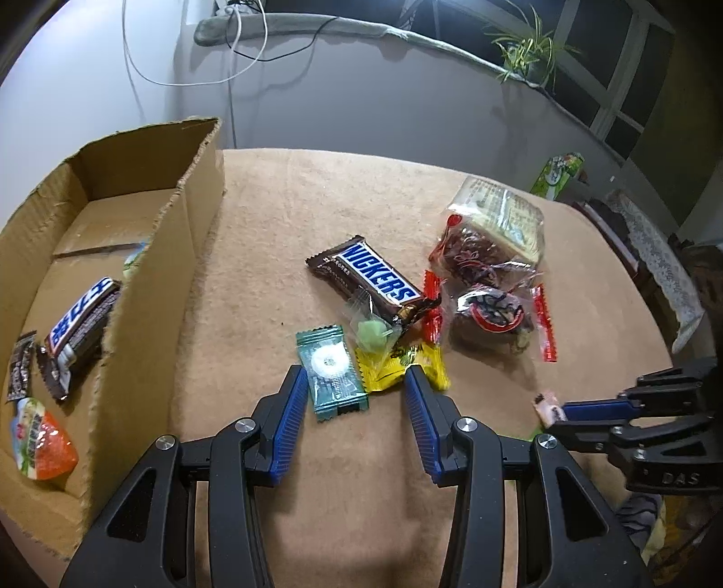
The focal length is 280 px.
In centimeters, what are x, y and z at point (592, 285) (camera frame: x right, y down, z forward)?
(28.2, -1.8, 24.4)

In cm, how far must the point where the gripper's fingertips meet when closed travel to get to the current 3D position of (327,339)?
2.1

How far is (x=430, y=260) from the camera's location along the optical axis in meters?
0.19

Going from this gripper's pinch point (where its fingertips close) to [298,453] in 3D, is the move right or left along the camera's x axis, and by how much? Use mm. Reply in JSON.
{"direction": "left", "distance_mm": 24}

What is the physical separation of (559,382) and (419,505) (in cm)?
13.2

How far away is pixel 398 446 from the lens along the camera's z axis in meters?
0.11

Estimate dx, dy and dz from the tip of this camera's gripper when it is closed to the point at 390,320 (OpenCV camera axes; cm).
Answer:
(1.7, -2.5, 0.7)

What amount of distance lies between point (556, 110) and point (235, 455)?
1010 millimetres

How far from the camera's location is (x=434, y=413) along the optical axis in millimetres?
85

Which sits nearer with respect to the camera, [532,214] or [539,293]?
[539,293]

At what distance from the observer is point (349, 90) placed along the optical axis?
0.51m

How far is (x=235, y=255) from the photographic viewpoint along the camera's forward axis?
161 millimetres

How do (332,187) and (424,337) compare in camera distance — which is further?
(332,187)

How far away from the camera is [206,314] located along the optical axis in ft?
0.44

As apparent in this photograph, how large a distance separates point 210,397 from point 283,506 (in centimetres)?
5.7

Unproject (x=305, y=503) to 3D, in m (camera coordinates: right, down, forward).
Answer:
(-0.021, 0.083, 0.090)

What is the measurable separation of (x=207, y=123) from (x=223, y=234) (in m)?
0.09

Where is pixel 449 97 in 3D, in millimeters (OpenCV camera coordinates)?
(233, -511, 533)

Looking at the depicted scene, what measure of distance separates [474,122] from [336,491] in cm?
82.0

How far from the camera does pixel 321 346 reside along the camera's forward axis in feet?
0.43

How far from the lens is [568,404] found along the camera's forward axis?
133mm

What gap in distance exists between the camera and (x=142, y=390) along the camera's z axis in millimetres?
70

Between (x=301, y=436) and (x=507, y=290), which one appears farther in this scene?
(x=507, y=290)

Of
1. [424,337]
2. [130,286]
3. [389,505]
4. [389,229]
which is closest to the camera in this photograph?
[130,286]

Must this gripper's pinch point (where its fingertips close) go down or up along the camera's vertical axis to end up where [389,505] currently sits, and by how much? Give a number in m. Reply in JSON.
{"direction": "down", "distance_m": 0.053}

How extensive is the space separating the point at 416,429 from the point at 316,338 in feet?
0.22

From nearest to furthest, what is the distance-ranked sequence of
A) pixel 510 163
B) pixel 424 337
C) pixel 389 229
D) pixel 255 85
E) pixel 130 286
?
pixel 130 286
pixel 424 337
pixel 389 229
pixel 255 85
pixel 510 163
